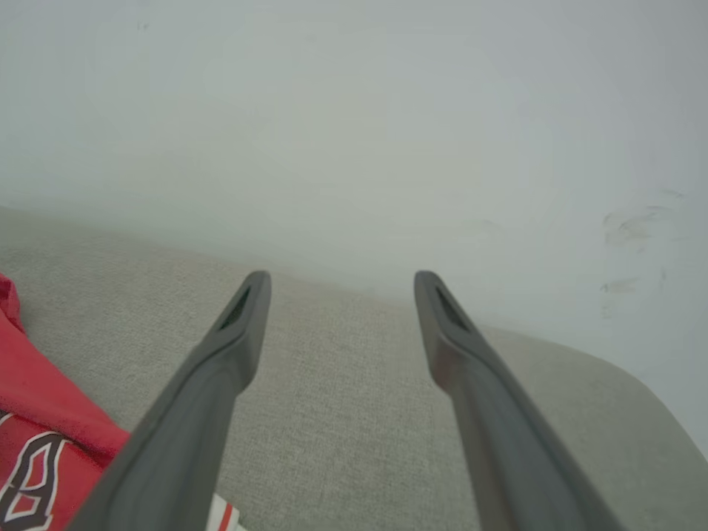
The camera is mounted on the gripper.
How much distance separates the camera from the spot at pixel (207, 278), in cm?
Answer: 40.2 centimetres
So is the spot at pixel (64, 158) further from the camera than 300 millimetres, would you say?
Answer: yes
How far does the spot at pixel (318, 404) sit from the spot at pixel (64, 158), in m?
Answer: 0.674 metres
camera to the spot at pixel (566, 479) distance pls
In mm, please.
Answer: 56 millimetres
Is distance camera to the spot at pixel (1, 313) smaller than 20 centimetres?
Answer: no
